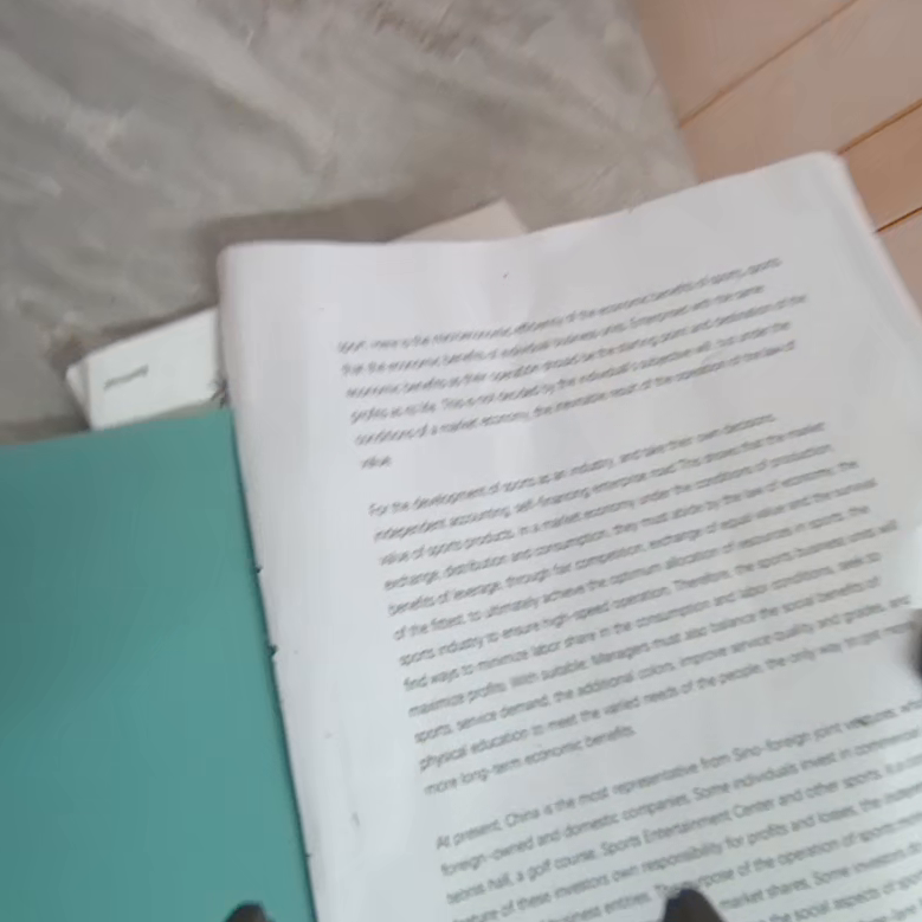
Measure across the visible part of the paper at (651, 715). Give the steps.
True size: about 17.1 cm
Edges: (295, 775), (912, 672)
Apparent size = sqrt((912 - 295)^2 + (775 - 672)^2) = 626 px
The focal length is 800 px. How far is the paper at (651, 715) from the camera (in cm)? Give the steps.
Depth = focal length * true size / apparent size = 800 * 17.1 / 626 = 21.9 cm
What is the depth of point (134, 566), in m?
0.186
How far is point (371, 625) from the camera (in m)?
0.215
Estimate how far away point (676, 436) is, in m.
0.241
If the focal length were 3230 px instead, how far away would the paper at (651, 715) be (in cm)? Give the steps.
Depth = focal length * true size / apparent size = 3230 * 17.1 / 626 = 88.2 cm
